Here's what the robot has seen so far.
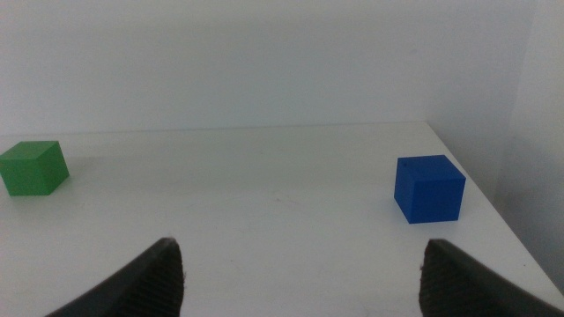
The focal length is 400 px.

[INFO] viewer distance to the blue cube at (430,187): 0.379 meters
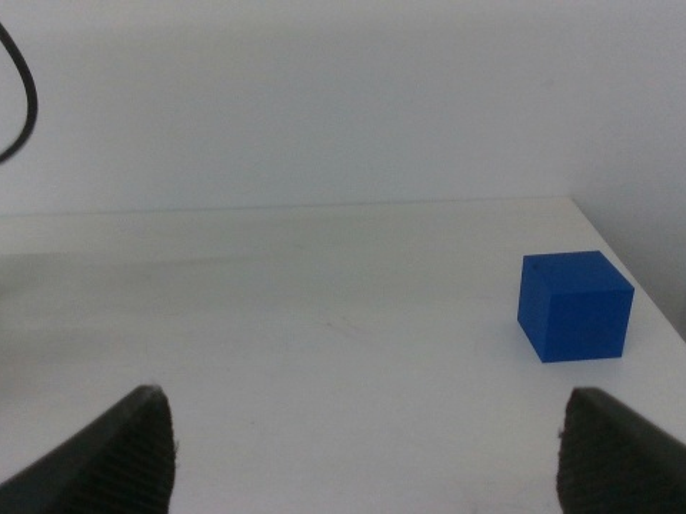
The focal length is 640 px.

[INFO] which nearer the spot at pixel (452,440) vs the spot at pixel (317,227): The spot at pixel (452,440)
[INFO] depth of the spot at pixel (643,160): 0.640 meters
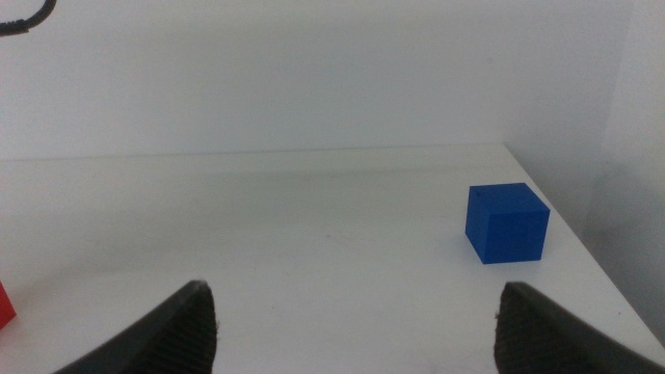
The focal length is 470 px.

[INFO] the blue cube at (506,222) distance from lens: 0.379 meters
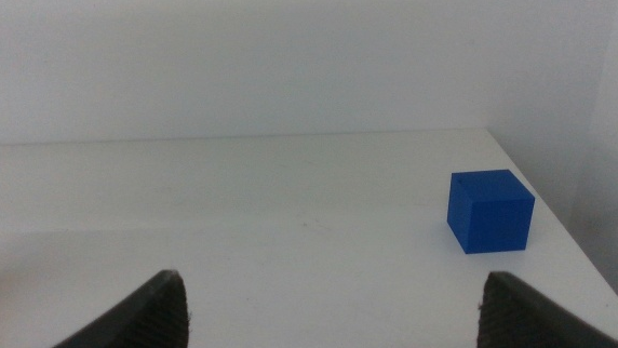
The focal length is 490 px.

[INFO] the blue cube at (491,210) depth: 0.380 meters
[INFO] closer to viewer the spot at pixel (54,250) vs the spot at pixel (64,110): The spot at pixel (54,250)
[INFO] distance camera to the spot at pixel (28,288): 0.386 meters
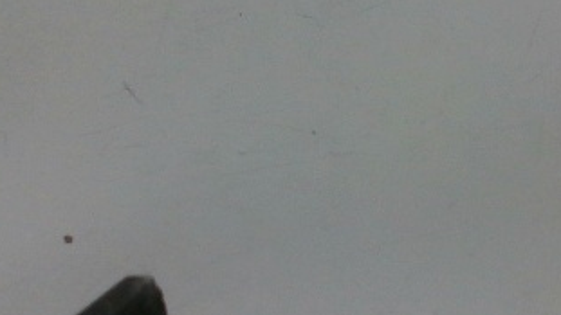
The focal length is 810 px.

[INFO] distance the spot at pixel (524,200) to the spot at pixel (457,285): 0.037 meters
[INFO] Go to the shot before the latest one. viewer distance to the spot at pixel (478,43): 0.602 meters
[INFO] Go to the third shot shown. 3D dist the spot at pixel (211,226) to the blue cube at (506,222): 0.281 meters
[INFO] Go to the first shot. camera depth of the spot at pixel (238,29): 0.589 meters
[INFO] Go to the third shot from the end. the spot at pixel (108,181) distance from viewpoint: 0.595 meters
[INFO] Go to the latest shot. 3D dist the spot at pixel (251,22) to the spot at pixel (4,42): 0.103 meters
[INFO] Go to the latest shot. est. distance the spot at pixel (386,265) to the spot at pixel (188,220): 0.076 meters
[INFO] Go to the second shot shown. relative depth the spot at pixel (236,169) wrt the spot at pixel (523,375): 0.247 meters
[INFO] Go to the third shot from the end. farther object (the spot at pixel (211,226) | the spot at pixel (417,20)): The spot at pixel (417,20)
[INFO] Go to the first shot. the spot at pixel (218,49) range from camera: 0.603 meters
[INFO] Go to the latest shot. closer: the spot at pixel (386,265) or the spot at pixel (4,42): The spot at pixel (386,265)
